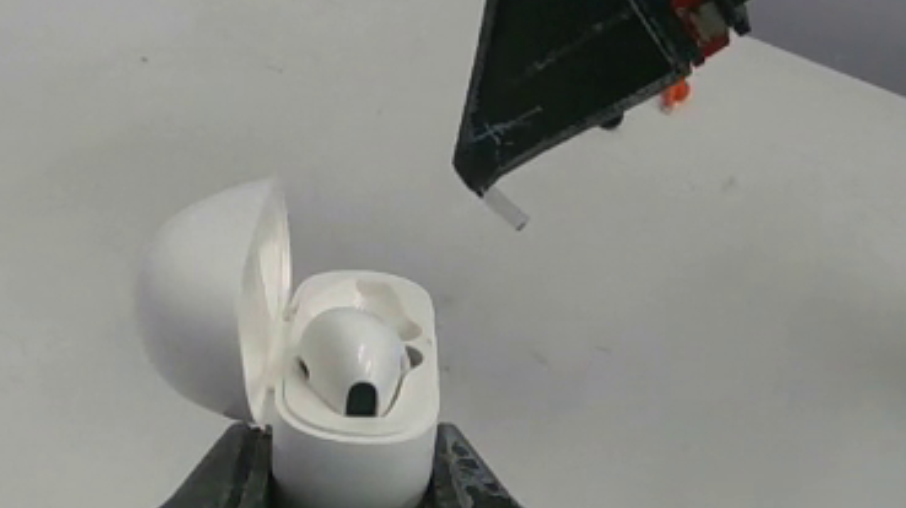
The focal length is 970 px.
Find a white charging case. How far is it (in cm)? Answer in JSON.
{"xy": [352, 445], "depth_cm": 11.0}
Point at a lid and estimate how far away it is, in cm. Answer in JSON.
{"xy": [209, 293], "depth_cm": 11.5}
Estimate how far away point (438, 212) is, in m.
0.470
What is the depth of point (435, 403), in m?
0.117
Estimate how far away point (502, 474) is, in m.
0.356
